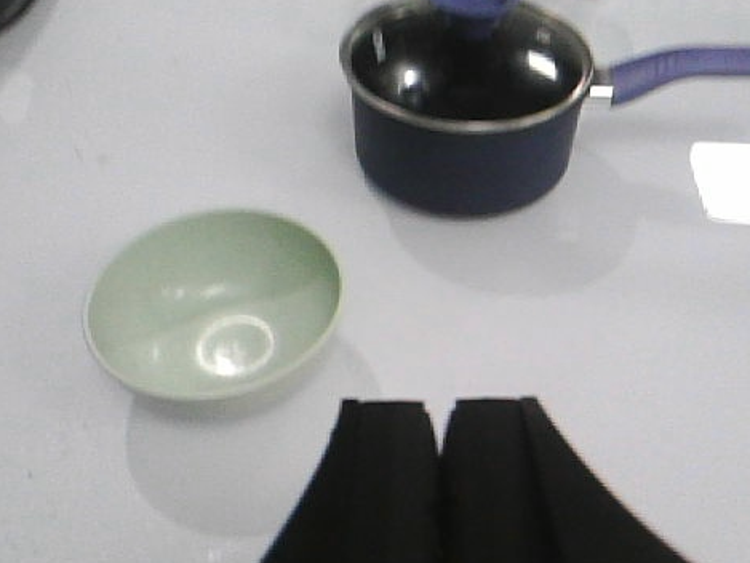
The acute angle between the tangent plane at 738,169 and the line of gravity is 90°.
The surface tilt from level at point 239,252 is 84°.
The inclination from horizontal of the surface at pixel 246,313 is 1°.
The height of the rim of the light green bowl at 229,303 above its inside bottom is 5.3cm.
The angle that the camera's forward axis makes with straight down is 41°.
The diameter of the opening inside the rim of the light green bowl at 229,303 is 12.7cm.
